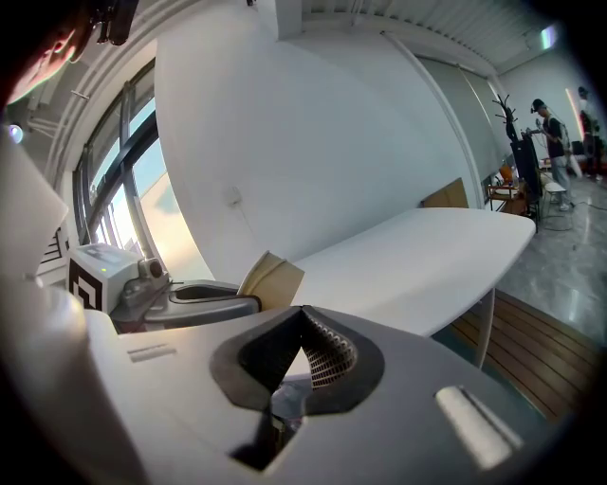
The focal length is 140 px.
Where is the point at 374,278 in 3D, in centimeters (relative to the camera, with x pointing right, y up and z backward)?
(16.6, -9.4, -31.5)

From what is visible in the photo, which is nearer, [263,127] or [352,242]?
[352,242]

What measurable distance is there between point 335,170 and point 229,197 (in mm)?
629

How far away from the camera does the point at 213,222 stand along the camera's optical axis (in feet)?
2.551

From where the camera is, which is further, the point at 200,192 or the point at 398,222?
the point at 200,192

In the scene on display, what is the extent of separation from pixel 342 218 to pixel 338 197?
121 mm

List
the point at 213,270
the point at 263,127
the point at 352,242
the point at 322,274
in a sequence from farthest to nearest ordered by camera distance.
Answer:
the point at 213,270 → the point at 263,127 → the point at 352,242 → the point at 322,274

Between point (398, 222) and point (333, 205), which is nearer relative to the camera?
point (398, 222)

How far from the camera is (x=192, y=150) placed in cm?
69.5

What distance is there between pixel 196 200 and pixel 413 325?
3.550 feet

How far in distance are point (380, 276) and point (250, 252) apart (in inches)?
27.73

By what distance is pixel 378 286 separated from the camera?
282 millimetres

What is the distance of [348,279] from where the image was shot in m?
0.370

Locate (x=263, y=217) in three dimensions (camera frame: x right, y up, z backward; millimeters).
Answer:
(-232, 125, -782)

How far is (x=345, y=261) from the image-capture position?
1.585ft

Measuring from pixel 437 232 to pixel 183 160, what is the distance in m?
1.334

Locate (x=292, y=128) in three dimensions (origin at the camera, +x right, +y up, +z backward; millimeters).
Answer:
(-69, 642, -703)

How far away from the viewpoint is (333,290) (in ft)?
1.176

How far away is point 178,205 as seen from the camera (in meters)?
0.750

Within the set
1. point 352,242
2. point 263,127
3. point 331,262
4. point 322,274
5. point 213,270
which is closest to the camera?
point 322,274

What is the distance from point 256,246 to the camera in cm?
80.7

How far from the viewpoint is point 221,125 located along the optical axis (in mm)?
679

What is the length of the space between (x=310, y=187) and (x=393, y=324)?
0.725 metres
